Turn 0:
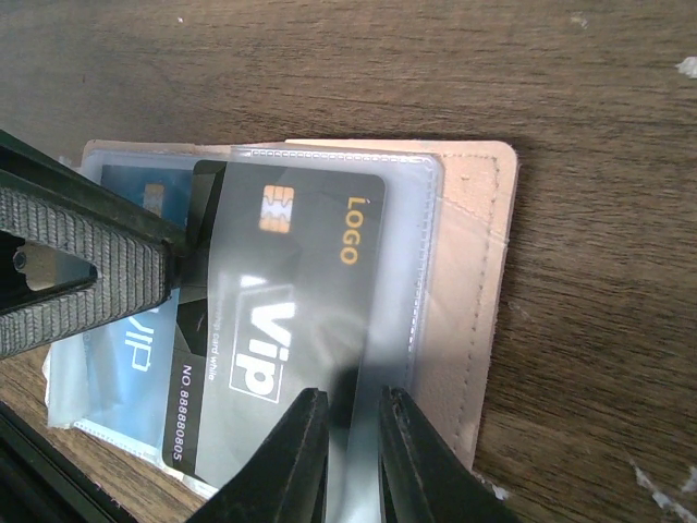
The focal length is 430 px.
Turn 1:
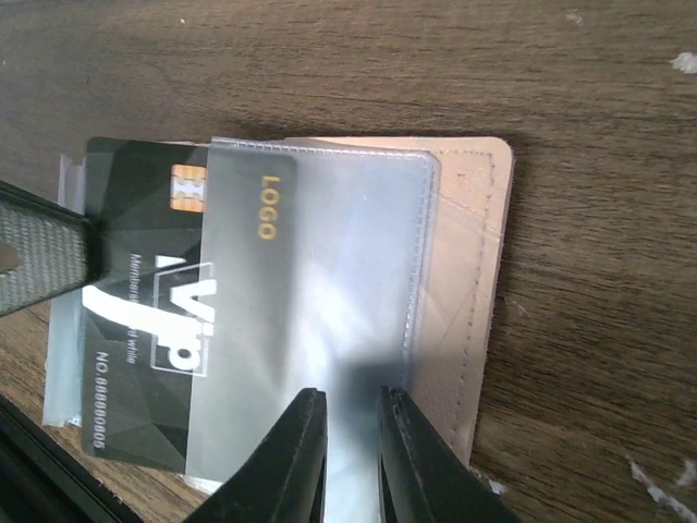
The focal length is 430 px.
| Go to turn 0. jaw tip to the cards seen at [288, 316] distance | 3 cm. |
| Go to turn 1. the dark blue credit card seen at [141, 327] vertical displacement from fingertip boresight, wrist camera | Up: 1 cm. |
